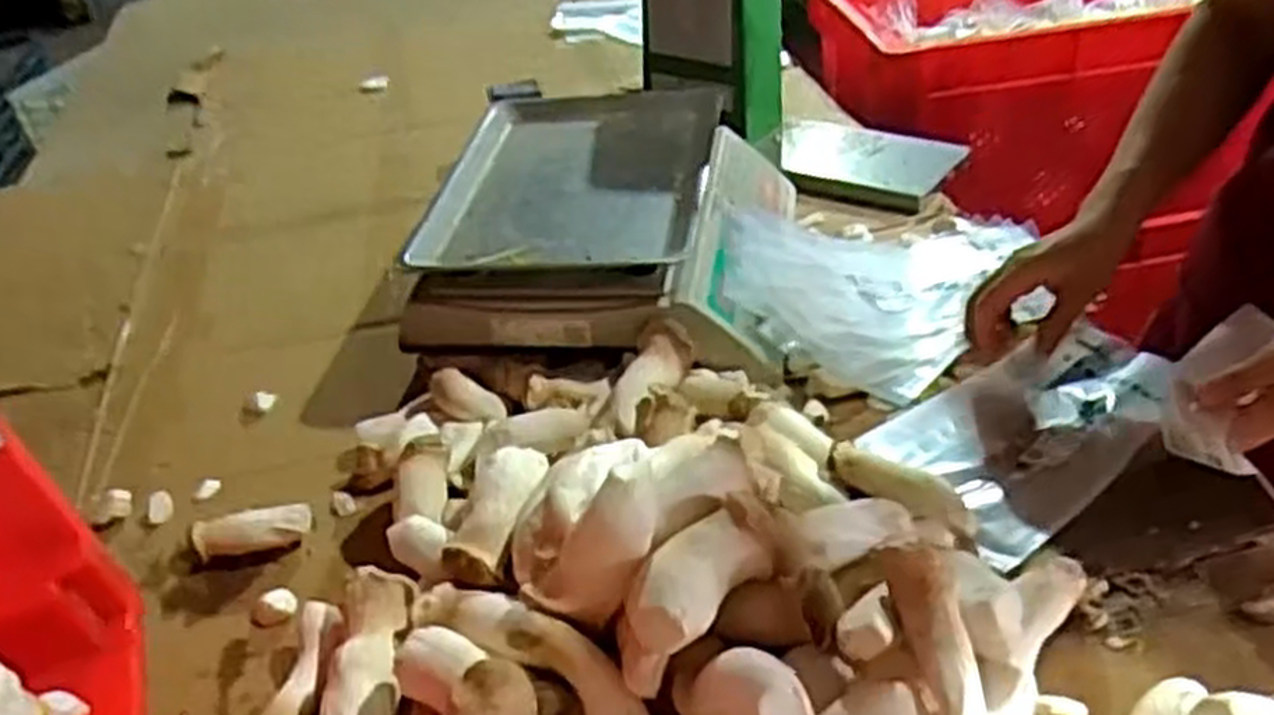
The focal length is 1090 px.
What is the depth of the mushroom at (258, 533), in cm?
78.5
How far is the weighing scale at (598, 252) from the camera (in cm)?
99.3
